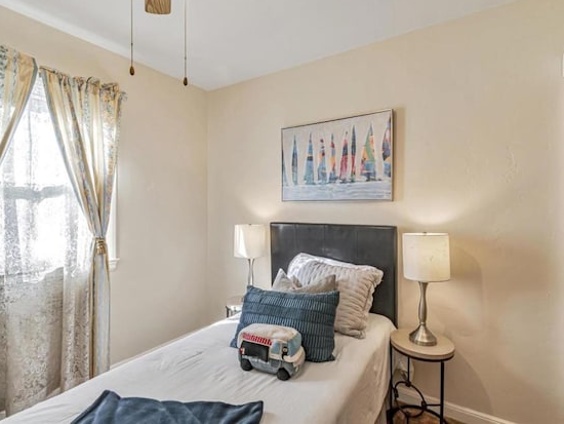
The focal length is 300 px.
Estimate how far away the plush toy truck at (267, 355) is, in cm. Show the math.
Opposite edges: (237, 352), (305, 352)
Real span: about 31.1 cm
Span in the image = 305 - 237 = 68 px
Distance = focal length * real span / span in the image = 300 * 31.1 / 68 = 137.2 cm
